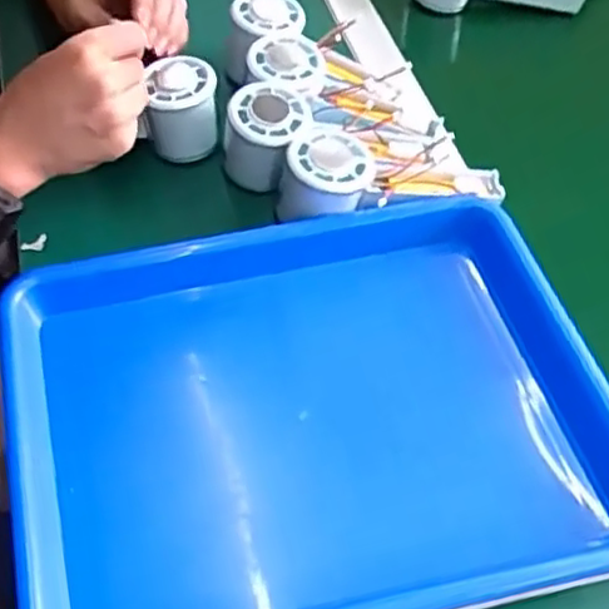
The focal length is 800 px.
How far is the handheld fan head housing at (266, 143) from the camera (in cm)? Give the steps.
Edges: (266, 82), (266, 193)
Real span ≈ 8.0 cm
Apparent span = 193 - 82 = 111 px
Distance from the camera = focal length * real span / apparent span = 800 * 8.0 / 111 = 57.7 cm
